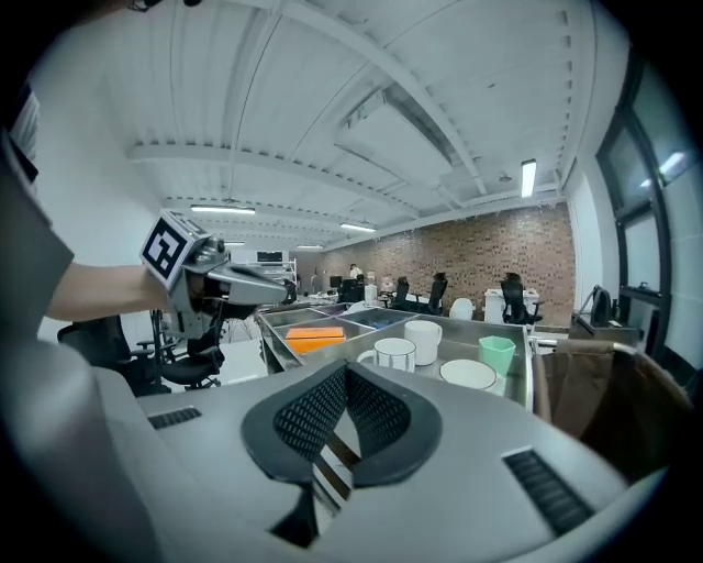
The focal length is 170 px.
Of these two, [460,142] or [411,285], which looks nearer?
[460,142]

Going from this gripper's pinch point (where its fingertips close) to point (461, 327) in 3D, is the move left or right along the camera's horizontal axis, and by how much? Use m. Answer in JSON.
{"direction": "right", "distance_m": 0.352}

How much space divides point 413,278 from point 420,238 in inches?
42.62

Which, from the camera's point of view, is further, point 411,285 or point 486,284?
point 411,285

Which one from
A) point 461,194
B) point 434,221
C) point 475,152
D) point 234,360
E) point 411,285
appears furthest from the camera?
point 411,285

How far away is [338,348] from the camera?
1.119ft

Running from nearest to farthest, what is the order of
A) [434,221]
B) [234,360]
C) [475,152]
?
[475,152], [234,360], [434,221]

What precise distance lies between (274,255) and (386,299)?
355.7cm

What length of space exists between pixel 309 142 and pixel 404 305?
3.188 m

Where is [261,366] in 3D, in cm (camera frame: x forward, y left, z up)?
(202.4, 120.5, -124.2)

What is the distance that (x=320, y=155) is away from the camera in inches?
76.20

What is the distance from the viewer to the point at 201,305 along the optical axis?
0.584 feet

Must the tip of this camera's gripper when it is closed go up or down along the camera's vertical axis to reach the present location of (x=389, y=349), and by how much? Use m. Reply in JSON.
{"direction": "down", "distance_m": 0.074}

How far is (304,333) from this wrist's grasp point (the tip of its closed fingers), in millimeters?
345

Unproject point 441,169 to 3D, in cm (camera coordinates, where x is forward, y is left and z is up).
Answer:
(181.0, -124.4, 144.8)

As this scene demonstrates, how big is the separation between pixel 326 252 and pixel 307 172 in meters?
3.486

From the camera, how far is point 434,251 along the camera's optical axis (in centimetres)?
376.9

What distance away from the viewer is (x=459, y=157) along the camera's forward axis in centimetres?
178.4

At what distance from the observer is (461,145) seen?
1413mm

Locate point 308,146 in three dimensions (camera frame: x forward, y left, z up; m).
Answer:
(1.745, 0.499, 1.663)

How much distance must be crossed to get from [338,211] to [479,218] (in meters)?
3.286

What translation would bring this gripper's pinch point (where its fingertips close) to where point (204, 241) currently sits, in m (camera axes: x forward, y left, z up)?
(0.080, 0.192, 0.105)

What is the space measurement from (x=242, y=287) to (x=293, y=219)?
458.9 centimetres

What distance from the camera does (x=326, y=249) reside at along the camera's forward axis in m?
5.265

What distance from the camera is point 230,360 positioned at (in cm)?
208.0

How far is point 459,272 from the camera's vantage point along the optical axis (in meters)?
3.331
